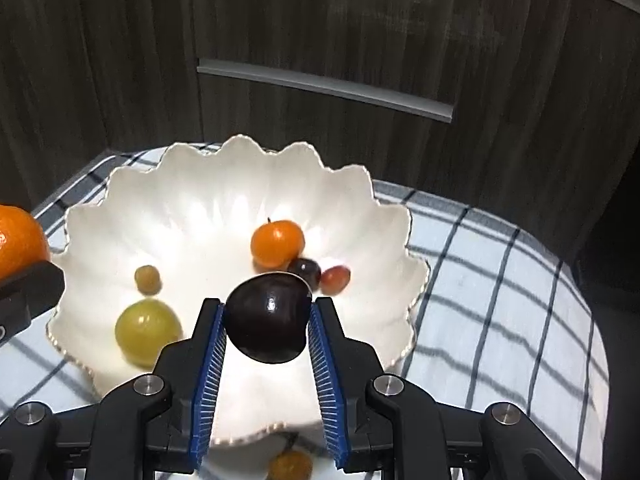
When shrinking the frame from the right edge only, which survives the crop longest, the dark plum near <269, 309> or the yellow-green round fruit near <147, 323>?
A. the yellow-green round fruit B. the dark plum
A
Scanning the image right to left, which of the yellow-green round fruit near <147, 323> or the dark plum would the arm reach last?
A. the yellow-green round fruit B. the dark plum
A
Is the right half of the image free of the part of the bowl near <187, 215>?
A. yes B. no
A
